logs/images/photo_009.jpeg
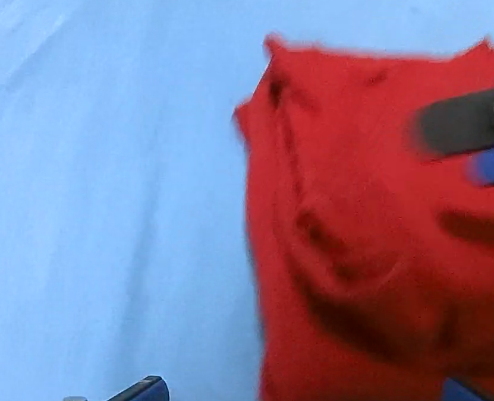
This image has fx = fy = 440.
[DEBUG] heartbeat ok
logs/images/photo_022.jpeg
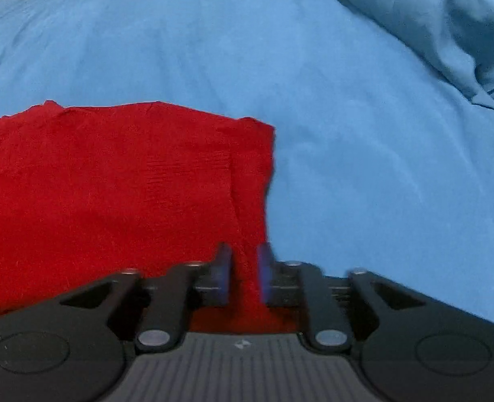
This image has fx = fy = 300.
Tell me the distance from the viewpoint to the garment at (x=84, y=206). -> 6.1 inches
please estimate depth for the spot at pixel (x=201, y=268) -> 4.0 inches
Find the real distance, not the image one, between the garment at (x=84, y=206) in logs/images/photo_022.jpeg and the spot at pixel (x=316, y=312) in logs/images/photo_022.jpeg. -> 5.6 inches
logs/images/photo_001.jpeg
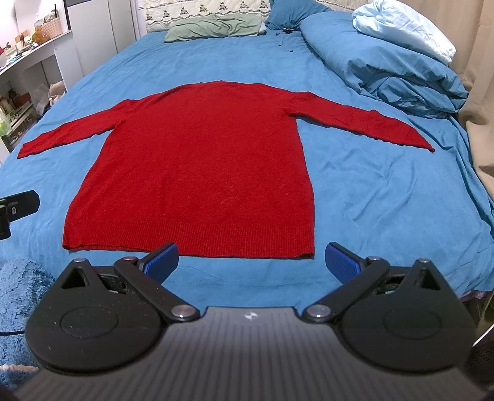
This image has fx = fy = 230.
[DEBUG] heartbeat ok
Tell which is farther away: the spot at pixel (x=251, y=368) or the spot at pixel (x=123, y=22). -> the spot at pixel (x=123, y=22)
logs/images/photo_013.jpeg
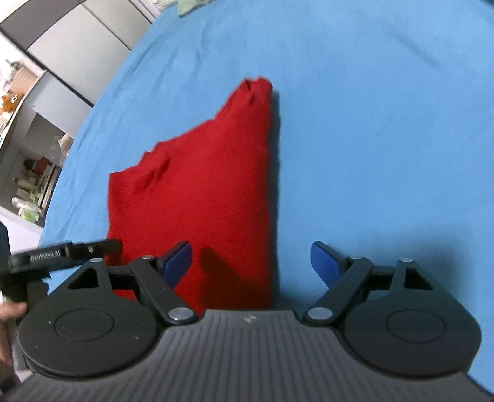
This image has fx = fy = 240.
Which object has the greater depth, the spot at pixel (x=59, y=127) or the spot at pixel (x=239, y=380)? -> the spot at pixel (x=59, y=127)
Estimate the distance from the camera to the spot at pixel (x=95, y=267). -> 3.1 inches
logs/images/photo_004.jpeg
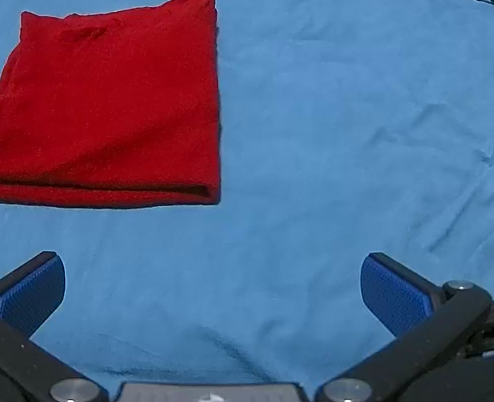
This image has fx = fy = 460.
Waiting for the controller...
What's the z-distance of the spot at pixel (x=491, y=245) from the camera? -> 13.5 inches
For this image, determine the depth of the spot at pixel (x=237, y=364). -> 10.8 inches
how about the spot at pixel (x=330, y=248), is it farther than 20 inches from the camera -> no
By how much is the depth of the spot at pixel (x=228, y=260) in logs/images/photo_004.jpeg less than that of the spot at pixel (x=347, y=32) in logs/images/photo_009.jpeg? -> 2.0 inches
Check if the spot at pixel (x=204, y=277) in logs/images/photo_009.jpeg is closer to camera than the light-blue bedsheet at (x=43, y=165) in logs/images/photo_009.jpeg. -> yes
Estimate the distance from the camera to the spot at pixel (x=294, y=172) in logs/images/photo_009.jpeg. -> 8.5 inches
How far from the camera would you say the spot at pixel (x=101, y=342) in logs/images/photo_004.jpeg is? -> 10.8 inches
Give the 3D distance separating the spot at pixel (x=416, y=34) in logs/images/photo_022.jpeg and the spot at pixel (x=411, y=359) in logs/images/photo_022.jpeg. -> 13.5 inches
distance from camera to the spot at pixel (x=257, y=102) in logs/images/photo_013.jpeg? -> 7.9 inches
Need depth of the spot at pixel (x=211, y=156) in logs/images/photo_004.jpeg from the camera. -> 14.7 inches
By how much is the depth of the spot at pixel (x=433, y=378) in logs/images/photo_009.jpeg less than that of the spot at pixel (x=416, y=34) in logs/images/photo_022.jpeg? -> 4.0 inches
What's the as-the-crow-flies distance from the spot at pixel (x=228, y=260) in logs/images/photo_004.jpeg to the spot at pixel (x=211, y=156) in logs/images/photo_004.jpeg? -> 3.6 inches
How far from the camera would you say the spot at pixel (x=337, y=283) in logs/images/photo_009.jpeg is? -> 6.6 inches
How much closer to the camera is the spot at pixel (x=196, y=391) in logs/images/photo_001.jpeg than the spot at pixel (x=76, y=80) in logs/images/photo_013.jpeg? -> 27.7 inches
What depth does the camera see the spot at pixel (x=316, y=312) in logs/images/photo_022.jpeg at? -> 2.8 inches
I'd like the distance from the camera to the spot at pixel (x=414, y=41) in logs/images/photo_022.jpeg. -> 10.6 inches
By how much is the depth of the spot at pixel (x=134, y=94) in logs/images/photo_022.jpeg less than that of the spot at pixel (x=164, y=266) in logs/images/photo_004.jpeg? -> 2.1 inches
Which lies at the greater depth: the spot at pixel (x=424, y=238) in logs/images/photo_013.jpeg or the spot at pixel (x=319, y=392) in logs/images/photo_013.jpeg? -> the spot at pixel (x=424, y=238) in logs/images/photo_013.jpeg
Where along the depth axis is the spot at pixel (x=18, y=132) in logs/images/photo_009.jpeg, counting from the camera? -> 10.7 inches
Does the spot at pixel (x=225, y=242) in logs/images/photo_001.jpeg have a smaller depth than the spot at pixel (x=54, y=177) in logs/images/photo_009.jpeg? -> no
